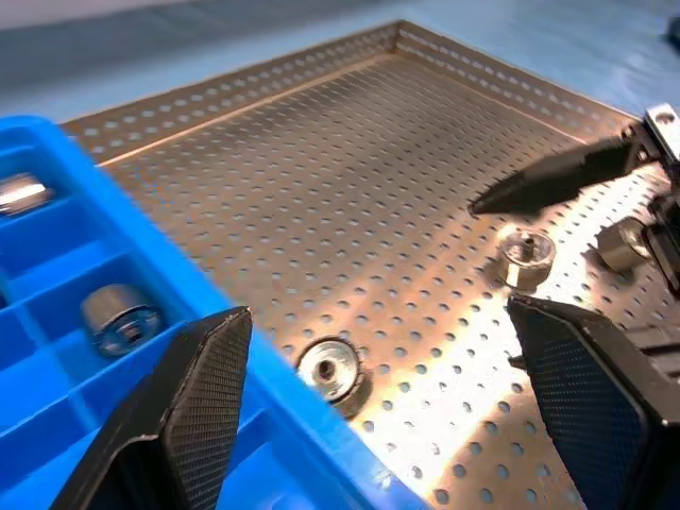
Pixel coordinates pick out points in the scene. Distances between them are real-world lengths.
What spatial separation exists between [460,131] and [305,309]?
301mm

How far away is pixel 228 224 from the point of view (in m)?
0.340

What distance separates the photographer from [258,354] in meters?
0.158

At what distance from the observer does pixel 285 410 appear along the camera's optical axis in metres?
0.146

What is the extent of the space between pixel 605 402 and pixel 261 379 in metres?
0.111

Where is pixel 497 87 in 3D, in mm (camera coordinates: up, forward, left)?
(209, 509, -193)

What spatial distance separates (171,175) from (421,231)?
221mm

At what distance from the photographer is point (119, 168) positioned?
0.361 meters

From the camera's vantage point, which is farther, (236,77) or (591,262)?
(236,77)

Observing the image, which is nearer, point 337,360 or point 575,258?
point 337,360

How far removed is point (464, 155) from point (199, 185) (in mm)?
269

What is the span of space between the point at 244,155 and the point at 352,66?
8.84 inches

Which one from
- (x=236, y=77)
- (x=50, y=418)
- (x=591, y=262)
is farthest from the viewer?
(x=236, y=77)

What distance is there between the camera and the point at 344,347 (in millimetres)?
255

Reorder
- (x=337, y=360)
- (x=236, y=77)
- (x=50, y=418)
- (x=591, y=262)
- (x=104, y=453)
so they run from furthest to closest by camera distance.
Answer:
(x=236, y=77) → (x=591, y=262) → (x=337, y=360) → (x=50, y=418) → (x=104, y=453)

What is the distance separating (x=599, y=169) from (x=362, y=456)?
0.168 m

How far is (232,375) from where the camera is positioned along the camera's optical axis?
3.61 inches

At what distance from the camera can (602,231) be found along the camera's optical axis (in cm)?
34.0

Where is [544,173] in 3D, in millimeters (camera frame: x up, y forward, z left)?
(43, 211, -103)

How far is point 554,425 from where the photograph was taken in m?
0.086

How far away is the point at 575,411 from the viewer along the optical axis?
0.077 metres

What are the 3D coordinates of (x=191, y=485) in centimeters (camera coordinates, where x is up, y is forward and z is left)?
(-3.7, 6.8, 2.4)

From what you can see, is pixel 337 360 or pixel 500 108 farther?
pixel 500 108
